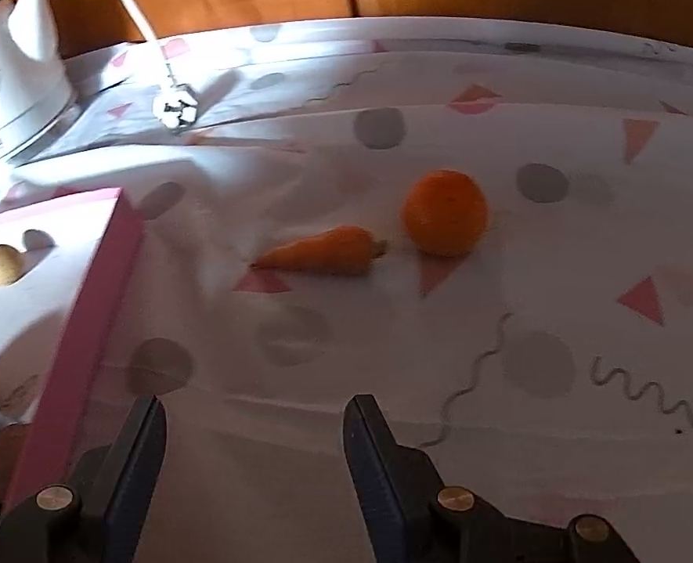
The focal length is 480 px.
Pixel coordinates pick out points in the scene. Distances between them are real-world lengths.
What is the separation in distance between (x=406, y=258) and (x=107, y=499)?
0.572 ft

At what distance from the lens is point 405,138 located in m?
0.272

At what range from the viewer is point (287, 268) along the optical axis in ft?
0.728

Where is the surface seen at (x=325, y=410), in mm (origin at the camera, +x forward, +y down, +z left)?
(175, 48, 7)

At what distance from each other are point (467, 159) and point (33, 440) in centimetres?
25.1

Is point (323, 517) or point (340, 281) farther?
point (340, 281)

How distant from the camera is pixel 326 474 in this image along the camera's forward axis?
0.518 feet

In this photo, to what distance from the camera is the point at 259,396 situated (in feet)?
0.590

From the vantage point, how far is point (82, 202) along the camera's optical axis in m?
0.237

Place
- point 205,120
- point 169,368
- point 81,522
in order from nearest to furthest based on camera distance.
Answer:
point 81,522 → point 169,368 → point 205,120

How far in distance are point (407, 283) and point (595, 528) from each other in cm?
14.9

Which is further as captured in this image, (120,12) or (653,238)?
(120,12)

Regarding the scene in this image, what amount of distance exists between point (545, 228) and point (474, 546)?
0.190m

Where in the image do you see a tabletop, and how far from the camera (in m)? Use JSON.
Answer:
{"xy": [615, 436], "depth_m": 0.156}

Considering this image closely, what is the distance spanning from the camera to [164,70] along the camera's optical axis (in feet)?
1.015

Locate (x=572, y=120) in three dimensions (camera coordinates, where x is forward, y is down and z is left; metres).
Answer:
(0.249, -0.091, -0.136)

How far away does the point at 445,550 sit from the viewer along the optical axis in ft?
0.235

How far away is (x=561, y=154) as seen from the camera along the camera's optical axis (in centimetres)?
25.2
